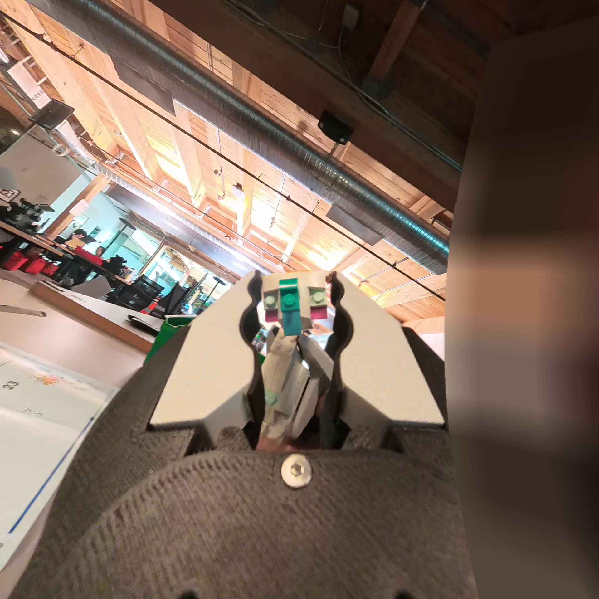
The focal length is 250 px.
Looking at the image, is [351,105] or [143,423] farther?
[351,105]

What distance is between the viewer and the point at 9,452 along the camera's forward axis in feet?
0.493

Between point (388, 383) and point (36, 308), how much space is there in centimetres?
64.4

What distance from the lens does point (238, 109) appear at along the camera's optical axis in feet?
7.845

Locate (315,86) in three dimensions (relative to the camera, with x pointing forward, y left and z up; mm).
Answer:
(2135, -139, 1811)

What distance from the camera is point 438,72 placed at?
2.102 metres

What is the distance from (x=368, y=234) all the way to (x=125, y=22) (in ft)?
9.881

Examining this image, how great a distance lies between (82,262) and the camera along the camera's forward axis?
3.816 metres

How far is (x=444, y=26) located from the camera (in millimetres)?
1858

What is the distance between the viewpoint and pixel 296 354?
0.171 metres

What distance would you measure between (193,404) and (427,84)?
3.076 metres

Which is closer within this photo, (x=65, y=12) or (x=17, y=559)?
(x=17, y=559)

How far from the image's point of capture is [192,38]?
2.857 metres

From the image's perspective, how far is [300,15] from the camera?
2.191 m

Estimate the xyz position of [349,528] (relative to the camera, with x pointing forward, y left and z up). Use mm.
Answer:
(43, -9, -39)

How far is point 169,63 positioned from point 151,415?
3.350m

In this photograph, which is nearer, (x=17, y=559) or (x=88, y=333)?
(x=17, y=559)
